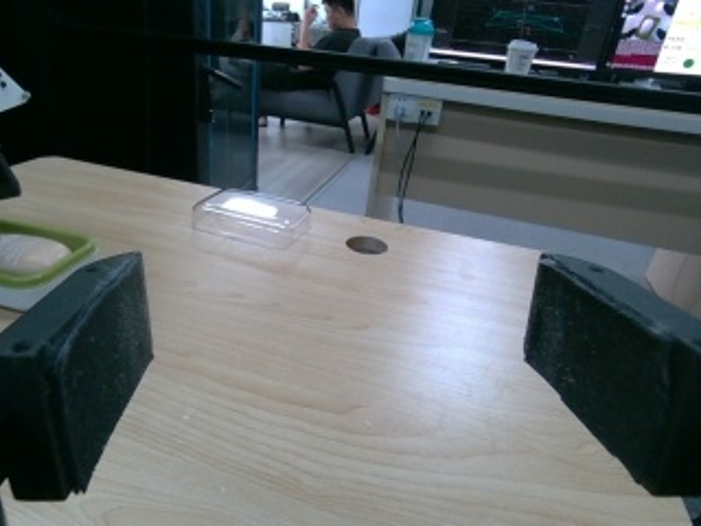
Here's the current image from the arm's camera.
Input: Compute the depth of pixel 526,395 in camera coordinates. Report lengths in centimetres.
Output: 35.4 centimetres
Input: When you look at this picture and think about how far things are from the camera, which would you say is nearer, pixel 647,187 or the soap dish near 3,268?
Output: The soap dish near 3,268
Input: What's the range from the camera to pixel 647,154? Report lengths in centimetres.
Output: 118.7 centimetres
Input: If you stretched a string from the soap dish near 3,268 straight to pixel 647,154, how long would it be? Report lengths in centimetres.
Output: 131.2 centimetres
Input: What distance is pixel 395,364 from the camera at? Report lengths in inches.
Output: 14.5 inches
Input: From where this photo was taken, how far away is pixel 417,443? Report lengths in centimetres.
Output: 30.2 centimetres
